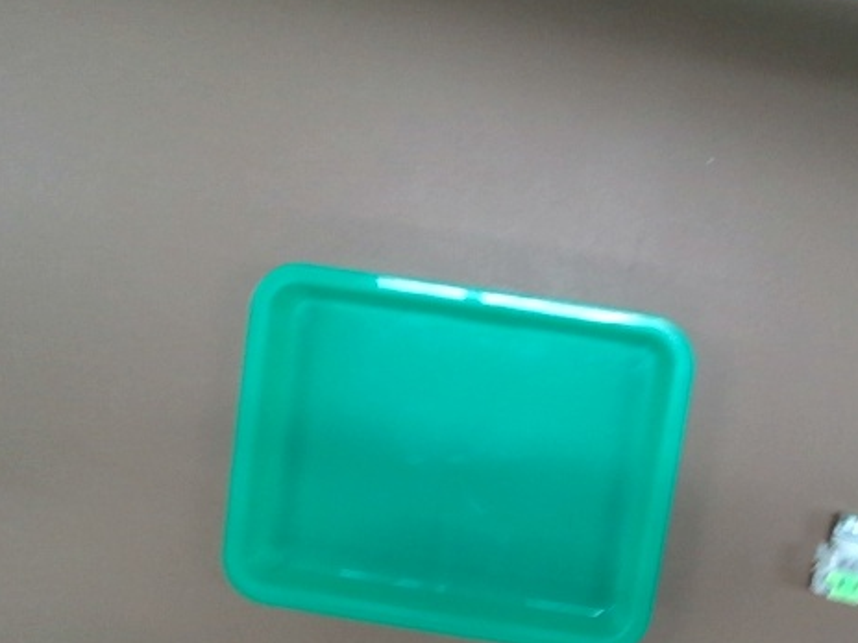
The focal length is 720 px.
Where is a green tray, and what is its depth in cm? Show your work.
Location: (457, 451)
Edges: (238, 426), (671, 493)
Apparent size = √((671 - 238)² + (493 - 426)²) = 438 px
True size ≈ 33.0 cm
Depth = focal length · true size / apparent size = 720 · 33.0 / 438 = 54.2 cm
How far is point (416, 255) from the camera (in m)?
0.553
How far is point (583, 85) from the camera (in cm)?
53.2
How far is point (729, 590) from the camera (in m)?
0.579
